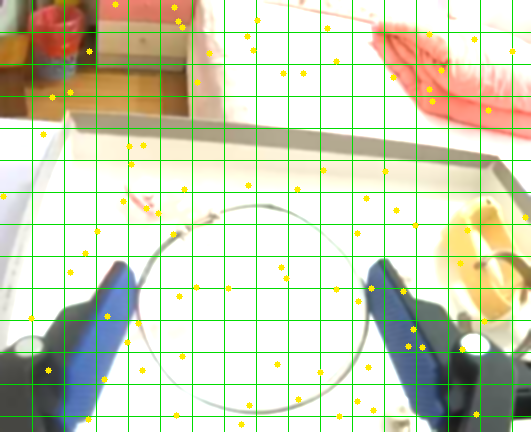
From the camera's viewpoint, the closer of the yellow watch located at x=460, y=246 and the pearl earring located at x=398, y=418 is the pearl earring.
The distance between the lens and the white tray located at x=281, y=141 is 24.6 centimeters.
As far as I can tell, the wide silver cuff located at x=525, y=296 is 20.1 centimeters from the camera.
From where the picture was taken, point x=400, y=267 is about 21.2 centimeters away.
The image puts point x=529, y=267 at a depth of 20.2 centimeters.
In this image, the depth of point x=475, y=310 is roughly 21.2 centimeters.
